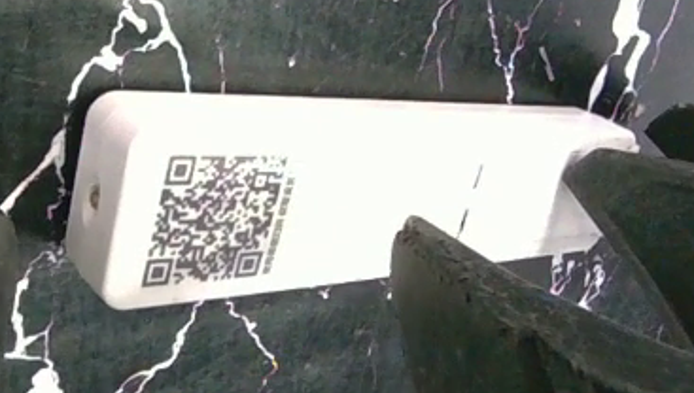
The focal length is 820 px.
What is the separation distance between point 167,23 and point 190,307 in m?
0.067

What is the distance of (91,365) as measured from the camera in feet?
0.564

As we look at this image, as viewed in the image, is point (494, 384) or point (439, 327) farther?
point (439, 327)

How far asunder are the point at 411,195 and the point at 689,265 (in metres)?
0.067

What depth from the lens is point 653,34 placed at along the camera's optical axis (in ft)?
0.817

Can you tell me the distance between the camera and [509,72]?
0.215m

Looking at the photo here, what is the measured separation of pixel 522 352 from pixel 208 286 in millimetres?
73

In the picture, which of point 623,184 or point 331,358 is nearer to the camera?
point 623,184

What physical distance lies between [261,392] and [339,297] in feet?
0.102

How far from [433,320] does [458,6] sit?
0.303 feet

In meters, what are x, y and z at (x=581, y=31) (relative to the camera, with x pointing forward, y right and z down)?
(0.227, 0.061, -0.044)

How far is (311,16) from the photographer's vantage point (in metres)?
0.167

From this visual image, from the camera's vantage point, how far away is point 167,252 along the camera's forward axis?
14.2 centimetres

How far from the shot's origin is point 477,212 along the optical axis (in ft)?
0.640

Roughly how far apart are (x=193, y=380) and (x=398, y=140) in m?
0.076

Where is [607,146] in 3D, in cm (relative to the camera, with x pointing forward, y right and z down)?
(21.8, 6.4, -1.3)

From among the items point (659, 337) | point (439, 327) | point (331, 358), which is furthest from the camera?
point (659, 337)

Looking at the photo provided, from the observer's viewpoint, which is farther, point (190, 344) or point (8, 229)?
point (190, 344)

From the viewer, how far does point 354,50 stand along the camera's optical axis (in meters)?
0.179

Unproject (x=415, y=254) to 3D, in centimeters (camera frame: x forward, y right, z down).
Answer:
(13.6, 1.0, 0.9)

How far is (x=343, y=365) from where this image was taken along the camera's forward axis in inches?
8.96

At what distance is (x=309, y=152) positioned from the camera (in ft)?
0.500

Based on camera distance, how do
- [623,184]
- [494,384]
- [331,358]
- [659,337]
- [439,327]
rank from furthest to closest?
[659,337] → [331,358] → [623,184] → [439,327] → [494,384]
